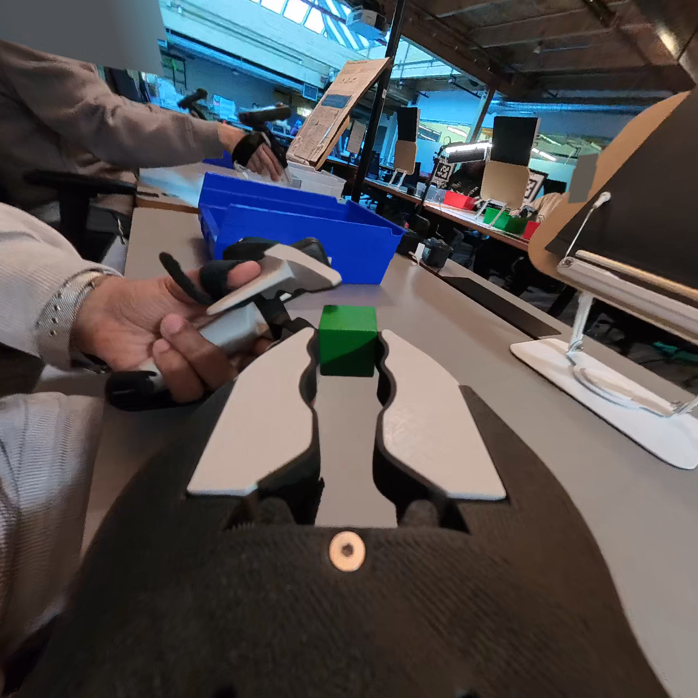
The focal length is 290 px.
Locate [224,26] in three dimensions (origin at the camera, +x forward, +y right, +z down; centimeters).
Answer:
(463.3, -197.6, -509.8)

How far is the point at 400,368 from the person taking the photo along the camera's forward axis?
0.338 ft

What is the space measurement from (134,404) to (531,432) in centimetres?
34.9

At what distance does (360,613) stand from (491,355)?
426mm

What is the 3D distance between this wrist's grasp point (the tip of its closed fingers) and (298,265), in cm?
4.4

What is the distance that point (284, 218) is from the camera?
1.252 feet

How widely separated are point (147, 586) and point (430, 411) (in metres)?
0.070

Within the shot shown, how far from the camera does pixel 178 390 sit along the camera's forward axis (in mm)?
196

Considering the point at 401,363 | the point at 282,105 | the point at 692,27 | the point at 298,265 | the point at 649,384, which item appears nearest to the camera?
the point at 401,363

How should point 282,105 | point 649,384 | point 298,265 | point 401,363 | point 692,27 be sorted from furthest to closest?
1. point 692,27
2. point 282,105
3. point 649,384
4. point 298,265
5. point 401,363

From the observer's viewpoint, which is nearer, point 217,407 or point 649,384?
point 217,407

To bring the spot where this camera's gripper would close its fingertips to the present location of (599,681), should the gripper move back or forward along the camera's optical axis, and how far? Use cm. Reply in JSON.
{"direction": "back", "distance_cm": 10.7}

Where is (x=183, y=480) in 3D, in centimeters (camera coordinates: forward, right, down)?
(6.5, -3.7, 2.9)

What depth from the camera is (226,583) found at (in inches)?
1.82

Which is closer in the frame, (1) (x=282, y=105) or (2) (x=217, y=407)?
(2) (x=217, y=407)

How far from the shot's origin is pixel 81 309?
0.624 feet

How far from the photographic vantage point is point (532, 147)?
1.615 meters

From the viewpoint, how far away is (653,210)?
0.319 metres

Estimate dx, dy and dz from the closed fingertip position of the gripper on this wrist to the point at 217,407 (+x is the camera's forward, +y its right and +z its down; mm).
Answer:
(-61, -38, 24)

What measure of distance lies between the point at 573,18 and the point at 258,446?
7.336 meters

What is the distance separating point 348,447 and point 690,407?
42.9 cm

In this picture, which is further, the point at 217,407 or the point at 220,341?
the point at 220,341

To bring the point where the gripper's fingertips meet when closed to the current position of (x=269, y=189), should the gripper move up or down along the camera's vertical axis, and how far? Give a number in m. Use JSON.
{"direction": "up", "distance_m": 0.287}

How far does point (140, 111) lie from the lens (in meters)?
0.642

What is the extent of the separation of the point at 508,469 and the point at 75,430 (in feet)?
1.218

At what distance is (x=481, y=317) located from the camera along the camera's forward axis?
533 mm

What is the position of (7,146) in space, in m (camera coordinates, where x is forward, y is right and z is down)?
(0.656, -0.764, -0.454)
